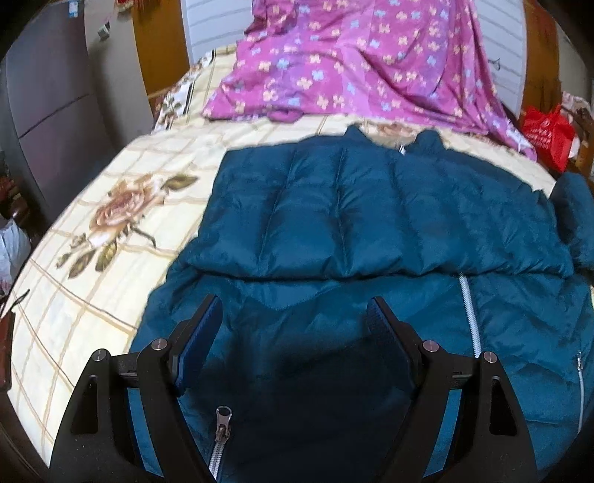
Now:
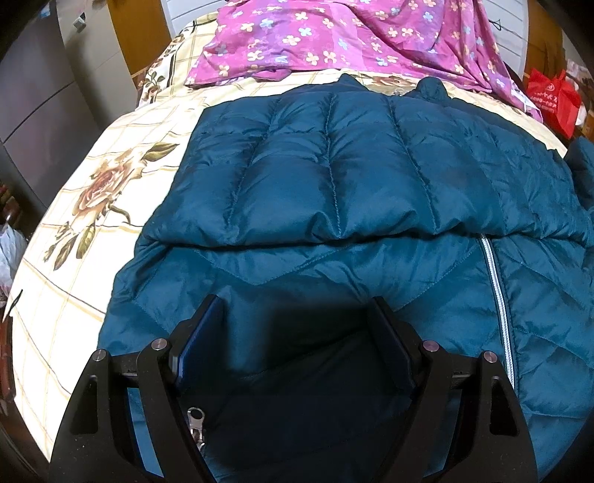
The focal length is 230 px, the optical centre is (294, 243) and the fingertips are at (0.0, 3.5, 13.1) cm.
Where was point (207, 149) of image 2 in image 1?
[236, 193]
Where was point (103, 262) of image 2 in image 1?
[129, 279]
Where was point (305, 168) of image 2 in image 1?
[319, 218]
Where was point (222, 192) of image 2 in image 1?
[252, 233]
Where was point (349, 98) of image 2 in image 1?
[356, 154]
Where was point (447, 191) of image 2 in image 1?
[431, 241]
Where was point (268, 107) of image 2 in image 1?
[286, 157]
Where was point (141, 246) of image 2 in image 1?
[175, 270]
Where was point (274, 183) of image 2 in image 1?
[295, 229]
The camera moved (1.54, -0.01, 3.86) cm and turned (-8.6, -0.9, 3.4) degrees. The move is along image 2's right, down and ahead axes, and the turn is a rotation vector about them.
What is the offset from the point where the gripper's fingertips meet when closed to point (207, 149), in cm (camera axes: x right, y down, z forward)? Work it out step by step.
In image 1: (236, 193)
Lens distortion: too large to triangulate
Estimated depth ≈ 17.5 cm
Right of the camera ≈ -7.4 cm
Down from the camera ≈ -8.0 cm
Offset = (right, down, depth) - fingertips = (-7.4, -8.0, 17.5) - (0.0, 3.5, 13.1) = (-7.4, -11.5, 4.4) cm
Between the fingers? no
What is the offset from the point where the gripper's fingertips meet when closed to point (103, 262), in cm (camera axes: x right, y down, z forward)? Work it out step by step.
In image 1: (129, 279)
Lens distortion: too large to triangulate
Estimated depth ≈ 17.6 cm
Right of the camera ≈ -19.8 cm
Down from the camera ≈ 2.0 cm
Offset = (right, down, depth) - fingertips = (-19.8, 2.0, 17.6) - (0.0, 3.5, 13.1) = (-19.8, -1.5, 4.5) cm
Between the fingers? no
